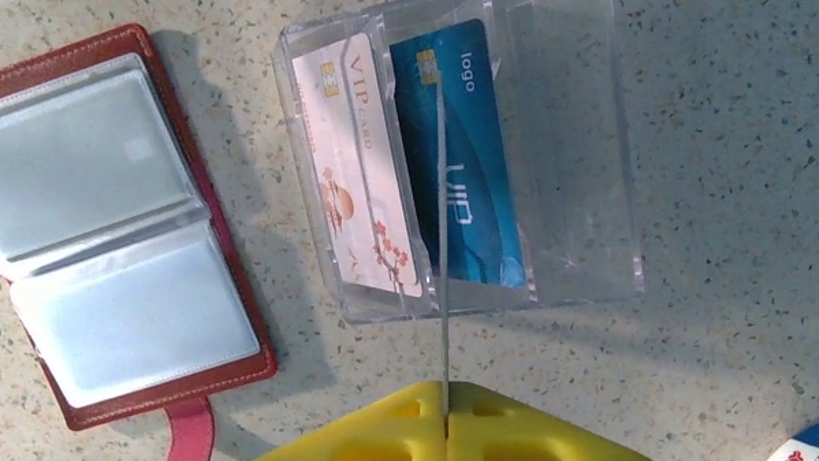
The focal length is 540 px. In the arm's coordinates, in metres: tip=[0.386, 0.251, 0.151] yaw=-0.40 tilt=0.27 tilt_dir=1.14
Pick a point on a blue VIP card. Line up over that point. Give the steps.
Blue VIP card: at (481, 222)
Going straight down, the gripper lands at: (443, 262)
Error right in the image ≈ 0.013 m
Error up in the image ≈ 0.014 m
Image right, in the arm's axes = (cos(yaw), sin(yaw)) = (cos(-0.40), sin(-0.40)) = (0.921, -0.389)
Image up, in the arm's axes = (-sin(yaw), cos(yaw)) = (0.389, 0.921)
Move = error right × image right + error up × image up = 0.013 × (0.921, -0.389) + 0.014 × (0.389, 0.921) = (0.017, 0.008) m
Goal = tip + move = (0.386, 0.251) + (0.017, 0.008) = (0.403, 0.259) m
Distance to move = √(0.017² + 0.008²) = 0.019 m
Lined up already (within 0.02 m)? 0.019 < 0.02, so yes
